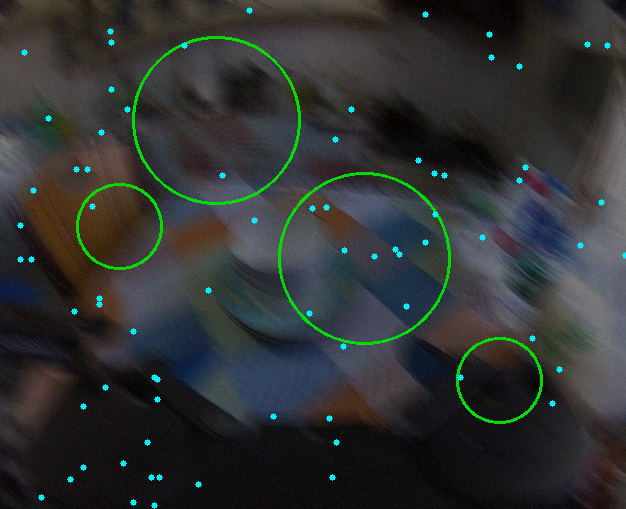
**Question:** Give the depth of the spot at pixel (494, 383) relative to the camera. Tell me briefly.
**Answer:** It's about 7 cm away.

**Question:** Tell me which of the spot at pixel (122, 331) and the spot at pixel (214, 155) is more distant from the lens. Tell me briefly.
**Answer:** The spot at pixel (214, 155), I'd say.

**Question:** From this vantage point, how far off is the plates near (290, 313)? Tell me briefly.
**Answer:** 39 cm from the camera.

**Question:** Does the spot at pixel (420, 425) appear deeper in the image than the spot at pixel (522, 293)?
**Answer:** Nope.

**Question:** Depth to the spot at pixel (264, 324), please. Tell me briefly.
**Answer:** Looks like 37 cm.

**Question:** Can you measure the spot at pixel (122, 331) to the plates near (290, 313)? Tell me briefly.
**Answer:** I'd say 27 cm.

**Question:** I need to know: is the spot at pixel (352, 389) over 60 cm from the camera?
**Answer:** Nope.

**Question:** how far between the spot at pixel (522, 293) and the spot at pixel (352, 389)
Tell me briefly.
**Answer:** Straight line: 29 cm.

